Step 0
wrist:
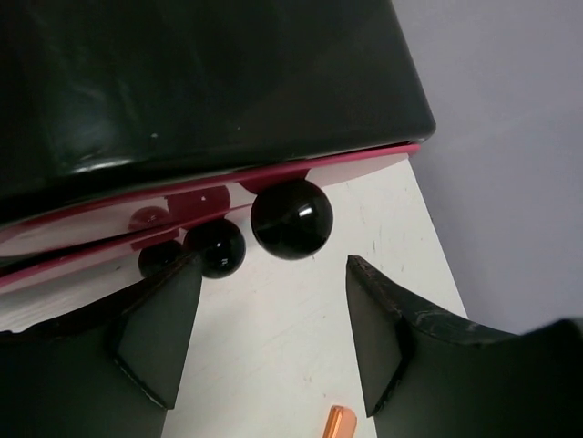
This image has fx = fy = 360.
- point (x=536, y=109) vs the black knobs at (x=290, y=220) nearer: The black knobs at (x=290, y=220)
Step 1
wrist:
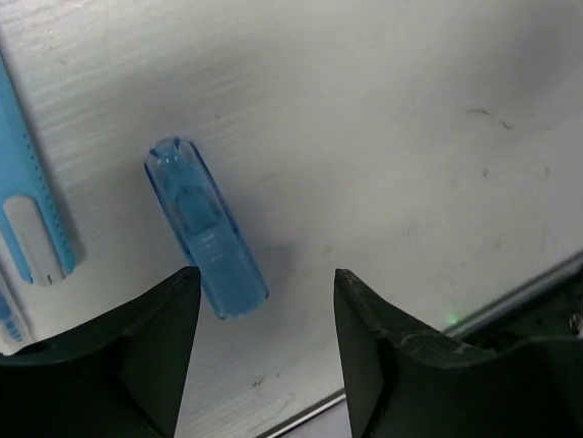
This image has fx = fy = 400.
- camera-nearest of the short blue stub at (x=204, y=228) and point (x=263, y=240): The short blue stub at (x=204, y=228)
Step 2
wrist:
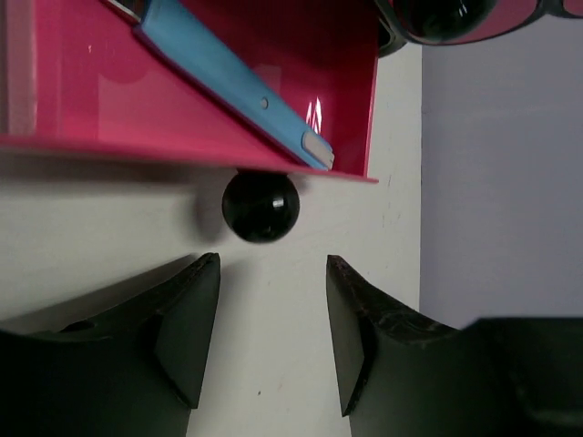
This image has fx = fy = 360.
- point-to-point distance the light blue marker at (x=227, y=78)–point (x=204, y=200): 52 millimetres
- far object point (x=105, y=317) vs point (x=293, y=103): Point (x=293, y=103)
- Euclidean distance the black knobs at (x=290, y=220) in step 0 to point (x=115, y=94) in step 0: 67 millimetres
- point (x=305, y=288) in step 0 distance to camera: 338 millimetres
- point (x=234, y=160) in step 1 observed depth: 163 millimetres
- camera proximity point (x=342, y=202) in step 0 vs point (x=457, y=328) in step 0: Point (x=457, y=328) in step 0
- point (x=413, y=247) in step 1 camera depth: 225 millimetres
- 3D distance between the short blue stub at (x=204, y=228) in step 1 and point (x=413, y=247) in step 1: 124 millimetres
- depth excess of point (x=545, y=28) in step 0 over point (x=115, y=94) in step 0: 361 millimetres
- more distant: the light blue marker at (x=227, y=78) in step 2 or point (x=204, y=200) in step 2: Point (x=204, y=200) in step 2
